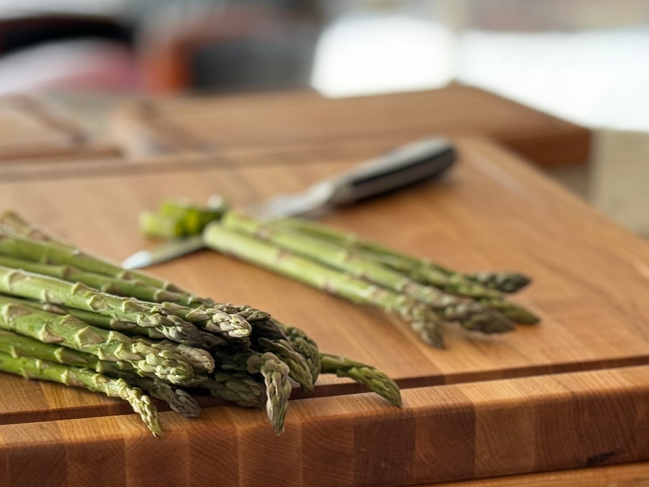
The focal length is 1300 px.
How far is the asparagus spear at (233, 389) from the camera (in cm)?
81.3
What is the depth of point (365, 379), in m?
0.842
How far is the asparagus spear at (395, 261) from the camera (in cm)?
105.0
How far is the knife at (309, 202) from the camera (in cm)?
137.2
